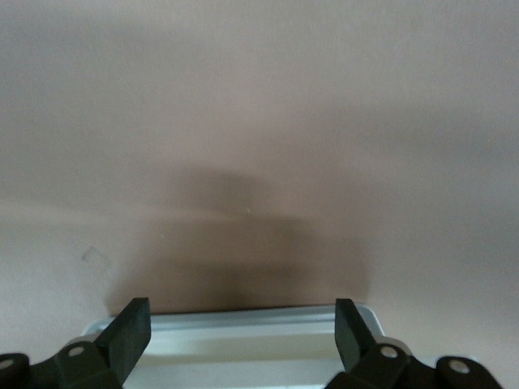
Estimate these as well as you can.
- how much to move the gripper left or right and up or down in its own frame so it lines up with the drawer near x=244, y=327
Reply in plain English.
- You'd move 7 millimeters left and 78 millimeters down.
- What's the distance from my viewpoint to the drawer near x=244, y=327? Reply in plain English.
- I'd estimate 308 millimeters.
